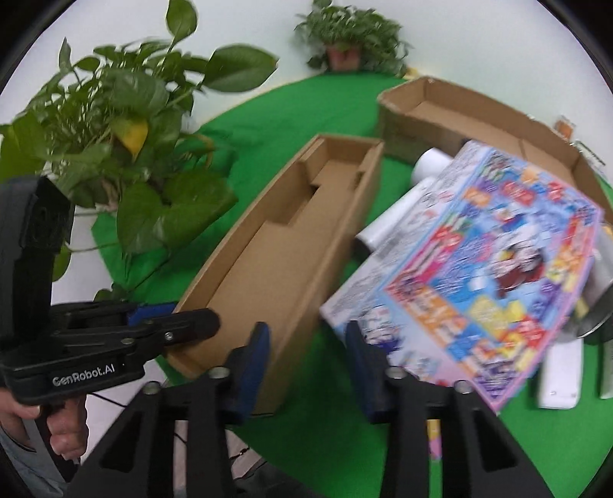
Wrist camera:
Question: Depth reading at the spot at x=410, y=289?
[A] 5.4 inches
[B] 3.2 inches
Answer: A

Question: Relative to the spot at x=404, y=438, how far back does the spot at x=262, y=202 sit?
[A] 11.3 inches
[B] 7.2 inches
[C] 3.0 inches
[D] 4.6 inches
Answer: B

Question: depth of the spot at x=417, y=316
[A] 5.0 inches
[B] 2.4 inches
Answer: A

Question: Looking at this photo, is the spot at x=350, y=340 or the spot at x=298, y=266 farther from where the picture was taken?
[A] the spot at x=298, y=266
[B] the spot at x=350, y=340
Answer: A

Question: How far off is the spot at x=351, y=419 from whoever took this picture?
[A] 2.0 inches
[B] 1.2 inches
[C] 3.6 inches
[D] 6.5 inches
Answer: D

Question: What is the true 3D distance from the spot at x=417, y=316 to the spot at x=262, y=202?
[A] 3.5 inches
[B] 9.8 inches
[C] 7.0 inches
[D] 5.0 inches
Answer: C

